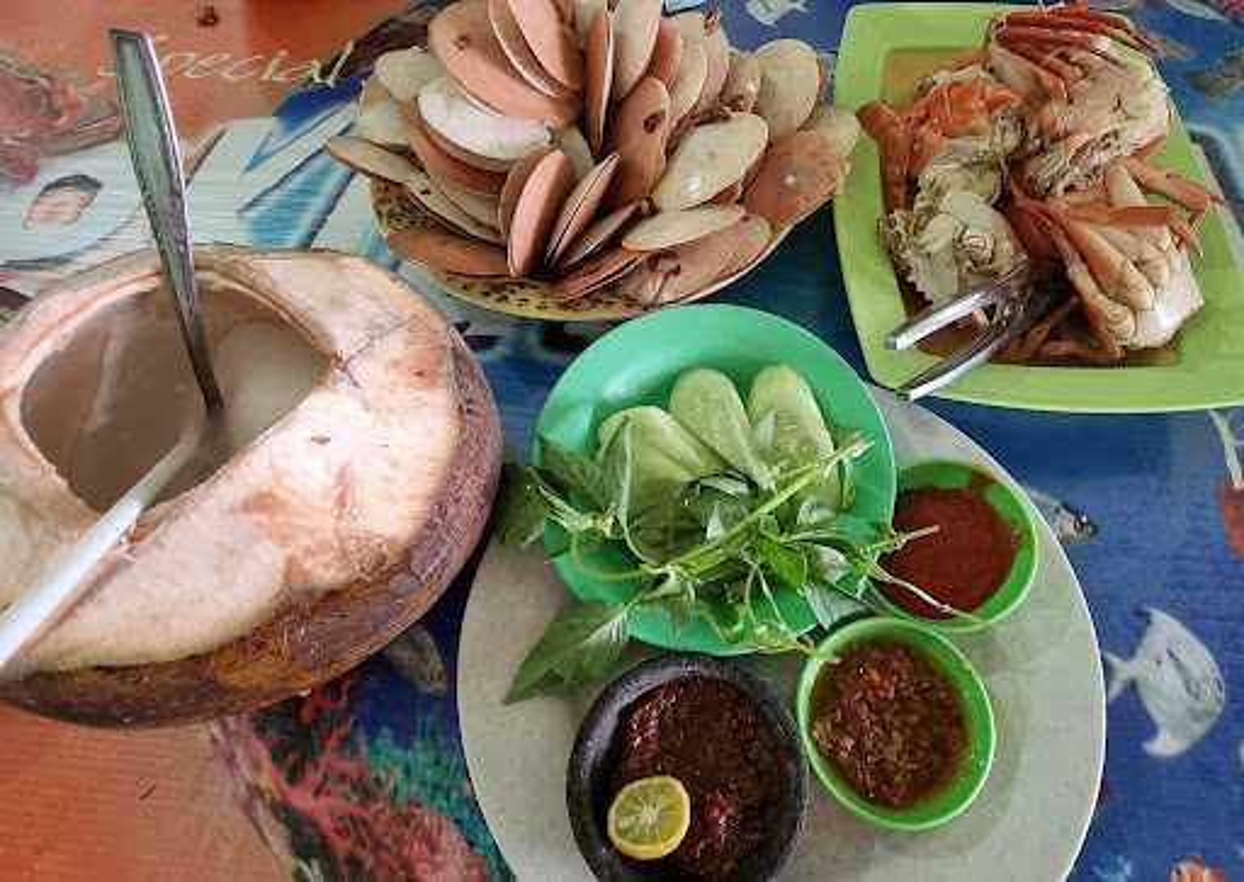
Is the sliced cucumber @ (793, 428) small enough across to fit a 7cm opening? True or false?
True
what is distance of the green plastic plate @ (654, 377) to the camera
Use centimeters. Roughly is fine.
69
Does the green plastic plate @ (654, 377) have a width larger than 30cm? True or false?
False
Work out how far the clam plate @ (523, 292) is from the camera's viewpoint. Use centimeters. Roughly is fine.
71
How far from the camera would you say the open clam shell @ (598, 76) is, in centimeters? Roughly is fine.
71
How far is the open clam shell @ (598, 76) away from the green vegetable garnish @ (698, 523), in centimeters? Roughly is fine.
23
